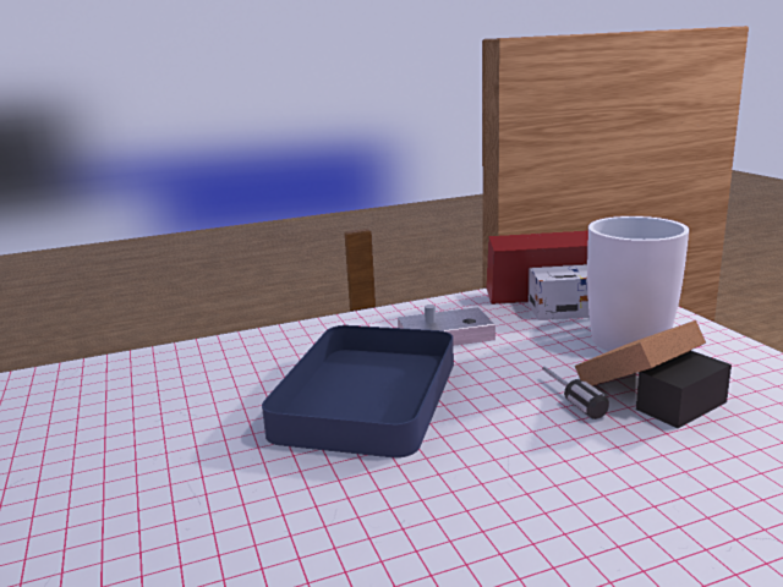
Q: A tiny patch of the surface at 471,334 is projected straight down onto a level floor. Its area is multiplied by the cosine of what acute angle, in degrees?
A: 89 degrees
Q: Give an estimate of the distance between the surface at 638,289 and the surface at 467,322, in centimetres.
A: 18.1 cm
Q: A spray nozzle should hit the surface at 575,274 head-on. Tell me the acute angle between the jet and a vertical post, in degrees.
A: 2 degrees
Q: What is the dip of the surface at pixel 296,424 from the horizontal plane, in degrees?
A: 90 degrees
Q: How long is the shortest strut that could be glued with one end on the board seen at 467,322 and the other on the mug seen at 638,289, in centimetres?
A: 9.7 cm
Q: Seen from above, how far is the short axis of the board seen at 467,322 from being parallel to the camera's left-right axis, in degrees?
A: 79 degrees
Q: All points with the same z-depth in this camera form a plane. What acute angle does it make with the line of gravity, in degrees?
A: 20 degrees
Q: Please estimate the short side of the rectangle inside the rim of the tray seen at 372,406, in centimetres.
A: 12.8 cm
